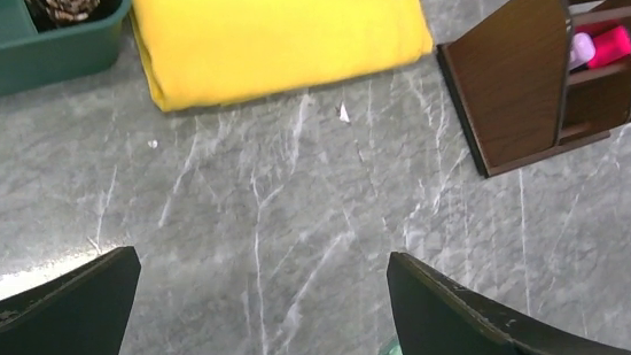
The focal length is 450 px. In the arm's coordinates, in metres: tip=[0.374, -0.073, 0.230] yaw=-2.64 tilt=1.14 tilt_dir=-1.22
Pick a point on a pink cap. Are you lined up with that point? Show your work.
Pink cap: pixel (614, 45)
Where the gripper would land, going straight down: (184, 289)
Offset right in the picture ≈ 0.350 m
Offset up in the picture ≈ 0.218 m
Picture right, in the arm's axes = (cos(yaw), sin(yaw)) = (cos(-2.64), sin(-2.64)) = (-0.877, -0.481)
Picture up, in the arm's axes = (-sin(yaw), cos(yaw)) = (0.481, -0.877)
Move = offset right × picture right + offset up × picture up = 0.350 × (-0.877, -0.481) + 0.218 × (0.481, -0.877) = (-0.202, -0.360) m
New position = tip + move = (0.374, -0.073) + (-0.202, -0.360) = (0.172, -0.433) m
Length of the move = √((-0.202)² + (-0.360)²) = 0.413 m
Lined up (within 0.02 m)? 0.413 ≥ 0.02, so no
